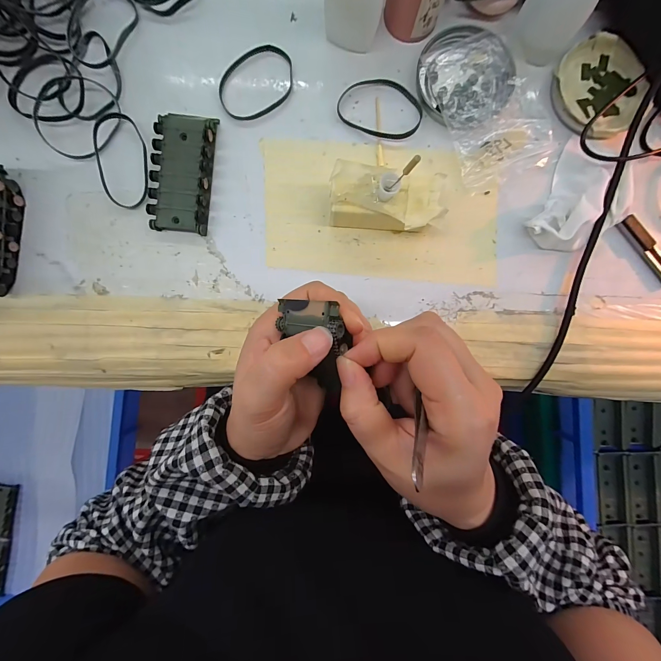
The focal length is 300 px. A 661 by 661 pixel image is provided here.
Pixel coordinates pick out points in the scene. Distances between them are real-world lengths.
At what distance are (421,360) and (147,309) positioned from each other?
0.222 m

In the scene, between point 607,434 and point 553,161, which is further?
point 607,434

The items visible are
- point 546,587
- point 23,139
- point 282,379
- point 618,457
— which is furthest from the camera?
point 618,457

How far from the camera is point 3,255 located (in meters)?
0.235

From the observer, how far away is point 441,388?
134 millimetres

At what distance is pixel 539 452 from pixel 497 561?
0.329 metres

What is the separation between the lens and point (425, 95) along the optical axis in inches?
9.95

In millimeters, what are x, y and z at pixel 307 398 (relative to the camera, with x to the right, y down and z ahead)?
(-16, 47, 209)

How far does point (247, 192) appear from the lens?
0.254 m

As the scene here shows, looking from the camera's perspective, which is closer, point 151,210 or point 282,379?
point 282,379

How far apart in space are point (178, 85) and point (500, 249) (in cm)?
30.1

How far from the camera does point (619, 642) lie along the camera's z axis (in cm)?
20.0

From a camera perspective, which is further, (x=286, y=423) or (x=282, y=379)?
(x=286, y=423)

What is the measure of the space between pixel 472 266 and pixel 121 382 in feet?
1.016

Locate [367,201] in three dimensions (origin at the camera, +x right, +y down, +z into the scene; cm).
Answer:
(2.7, -9.4, 22.1)

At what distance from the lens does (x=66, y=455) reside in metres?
0.521

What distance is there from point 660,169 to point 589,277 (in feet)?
0.371

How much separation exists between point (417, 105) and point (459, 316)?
0.179 meters

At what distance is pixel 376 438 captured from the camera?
0.498 feet

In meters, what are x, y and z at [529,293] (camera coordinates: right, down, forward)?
(0.168, -0.031, 0.257)

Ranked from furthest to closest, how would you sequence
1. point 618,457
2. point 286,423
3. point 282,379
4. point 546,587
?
1. point 618,457
2. point 546,587
3. point 286,423
4. point 282,379

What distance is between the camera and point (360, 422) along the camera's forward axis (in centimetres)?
15.0

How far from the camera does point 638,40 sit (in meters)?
0.240
